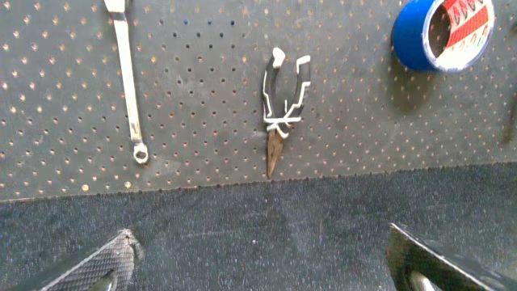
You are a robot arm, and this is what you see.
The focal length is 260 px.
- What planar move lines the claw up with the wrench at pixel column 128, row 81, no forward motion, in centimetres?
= 15.5 left, 0.9 up
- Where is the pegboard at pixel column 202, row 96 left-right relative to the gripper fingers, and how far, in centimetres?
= 7.7 left
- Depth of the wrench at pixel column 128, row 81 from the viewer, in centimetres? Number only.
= 29.3
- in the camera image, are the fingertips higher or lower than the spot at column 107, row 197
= lower
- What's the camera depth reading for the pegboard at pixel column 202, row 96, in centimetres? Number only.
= 31.8
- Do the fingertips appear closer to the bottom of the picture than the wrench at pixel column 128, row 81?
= yes
